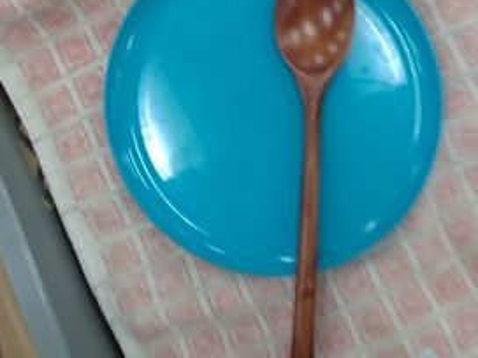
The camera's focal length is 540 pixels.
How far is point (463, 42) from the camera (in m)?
0.282
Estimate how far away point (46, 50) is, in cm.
29.8
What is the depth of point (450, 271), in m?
0.284
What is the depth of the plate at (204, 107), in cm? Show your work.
Actual span ≈ 17.7 cm
Opposite edges: (106, 106), (441, 106)
Span in pixels = 441 - 106 = 335 px
Distance from the camera = focal length × actual span / span in pixels = 540 × 17.7 / 335 = 28.5 cm
